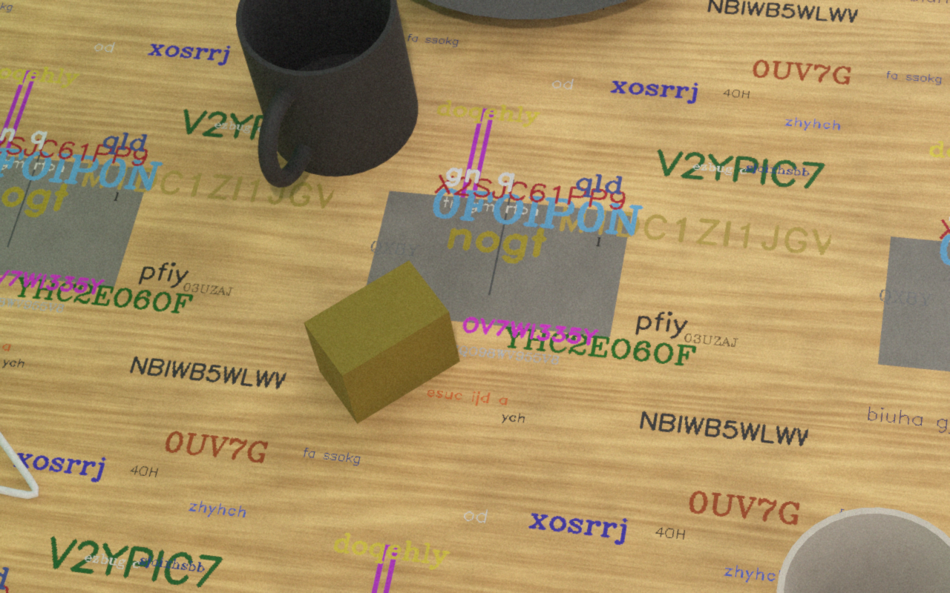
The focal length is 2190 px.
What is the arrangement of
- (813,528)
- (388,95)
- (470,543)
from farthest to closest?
1. (388,95)
2. (470,543)
3. (813,528)

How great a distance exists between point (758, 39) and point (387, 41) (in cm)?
21.9

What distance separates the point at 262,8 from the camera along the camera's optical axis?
1.176 m

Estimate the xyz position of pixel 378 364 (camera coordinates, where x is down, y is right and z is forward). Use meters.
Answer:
(0.034, -0.047, 1.084)

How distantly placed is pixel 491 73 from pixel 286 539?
0.300 m

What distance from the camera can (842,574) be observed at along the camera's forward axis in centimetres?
99.7

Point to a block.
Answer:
(383,341)

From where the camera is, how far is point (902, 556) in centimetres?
98.3

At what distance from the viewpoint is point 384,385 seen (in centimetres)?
110.2

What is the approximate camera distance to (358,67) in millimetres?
1128

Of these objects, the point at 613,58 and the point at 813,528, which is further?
the point at 613,58

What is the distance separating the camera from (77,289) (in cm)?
117.6

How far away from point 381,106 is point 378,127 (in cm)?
1.5

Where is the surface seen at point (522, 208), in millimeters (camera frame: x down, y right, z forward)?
(-47, 26, 1174)

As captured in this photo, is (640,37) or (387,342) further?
(640,37)

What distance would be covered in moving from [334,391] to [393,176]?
13.6 cm

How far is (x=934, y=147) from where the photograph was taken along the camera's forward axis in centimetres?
116.6

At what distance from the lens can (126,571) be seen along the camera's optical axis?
108.3 centimetres
